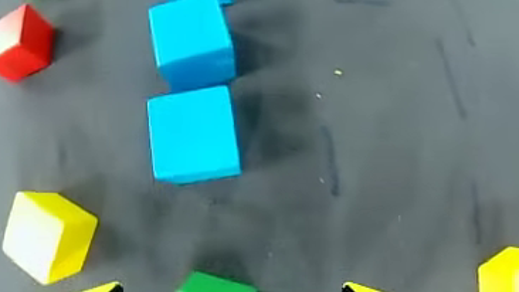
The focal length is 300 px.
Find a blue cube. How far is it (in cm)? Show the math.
Pixel: (192, 125)
Opposite edges: (150, 143), (234, 130)
Apparent size = sqrt((234 - 150)**2 + (143 - 130)**2) = 85 px
Physical size ~ 3.0 cm
Depth = focal length * physical size / apparent size = 300 * 3.0 / 85 = 10.6 cm
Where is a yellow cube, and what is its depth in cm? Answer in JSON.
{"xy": [50, 231], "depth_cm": 9.9}
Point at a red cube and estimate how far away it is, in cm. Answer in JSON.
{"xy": [17, 47], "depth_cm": 10.8}
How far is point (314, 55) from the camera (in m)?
0.132
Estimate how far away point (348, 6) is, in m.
0.134
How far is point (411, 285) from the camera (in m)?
0.124
